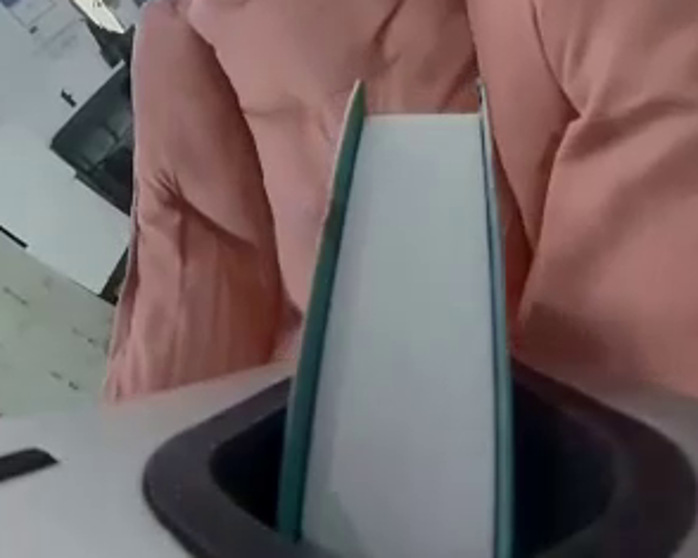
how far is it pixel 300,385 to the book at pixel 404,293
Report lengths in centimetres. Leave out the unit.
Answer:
3.1
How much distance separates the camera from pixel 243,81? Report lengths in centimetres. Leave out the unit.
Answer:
39.0
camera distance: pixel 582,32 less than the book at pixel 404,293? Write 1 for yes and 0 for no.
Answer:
0
